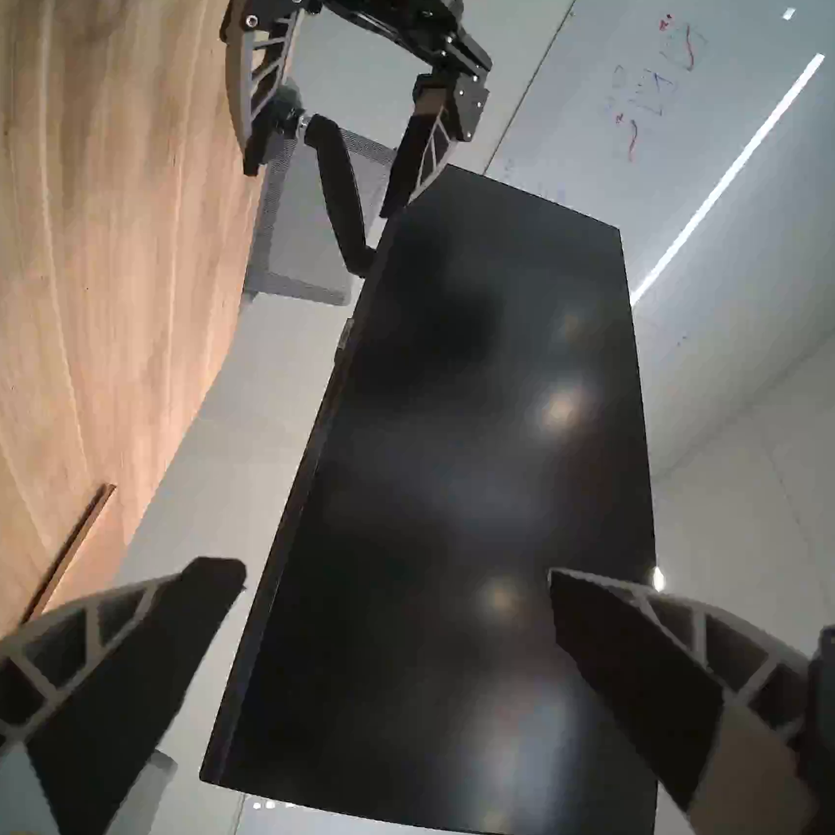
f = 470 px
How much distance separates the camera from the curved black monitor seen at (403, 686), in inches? 13.6 inches.
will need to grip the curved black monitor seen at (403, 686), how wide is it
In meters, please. 0.350 meters.
